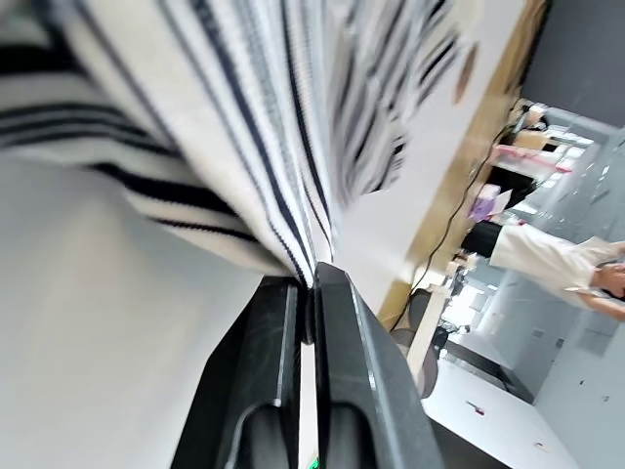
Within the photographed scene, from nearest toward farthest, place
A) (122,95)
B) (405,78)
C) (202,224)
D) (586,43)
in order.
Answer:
1. (122,95)
2. (202,224)
3. (405,78)
4. (586,43)

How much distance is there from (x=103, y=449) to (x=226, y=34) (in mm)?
123

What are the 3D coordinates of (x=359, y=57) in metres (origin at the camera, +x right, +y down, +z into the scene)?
(0.017, -0.070, 0.107)

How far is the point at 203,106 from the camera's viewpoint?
5.7cm

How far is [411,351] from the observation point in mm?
536

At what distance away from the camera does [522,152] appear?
93.3cm

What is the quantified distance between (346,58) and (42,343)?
11.9 cm

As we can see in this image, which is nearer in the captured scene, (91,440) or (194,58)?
(194,58)

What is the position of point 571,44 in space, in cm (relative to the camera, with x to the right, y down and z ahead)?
(53.2, -42.3, 59.2)

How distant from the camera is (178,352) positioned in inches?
4.11

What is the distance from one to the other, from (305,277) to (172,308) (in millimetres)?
43

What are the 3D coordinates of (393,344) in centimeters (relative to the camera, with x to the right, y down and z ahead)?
(1.8, 2.1, 6.7)

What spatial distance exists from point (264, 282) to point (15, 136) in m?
0.057

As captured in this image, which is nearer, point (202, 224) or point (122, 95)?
point (122, 95)

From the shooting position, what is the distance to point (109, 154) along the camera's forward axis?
5.9 centimetres

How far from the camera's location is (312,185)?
10.6 centimetres

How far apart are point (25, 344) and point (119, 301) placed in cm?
2.0

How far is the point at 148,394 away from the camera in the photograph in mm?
102

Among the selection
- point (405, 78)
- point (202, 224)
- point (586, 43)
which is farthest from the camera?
point (586, 43)

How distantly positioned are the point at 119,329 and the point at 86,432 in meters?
0.035

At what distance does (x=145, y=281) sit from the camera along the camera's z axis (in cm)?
8.2

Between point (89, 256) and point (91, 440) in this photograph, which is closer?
point (89, 256)

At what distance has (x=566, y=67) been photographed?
64.0cm
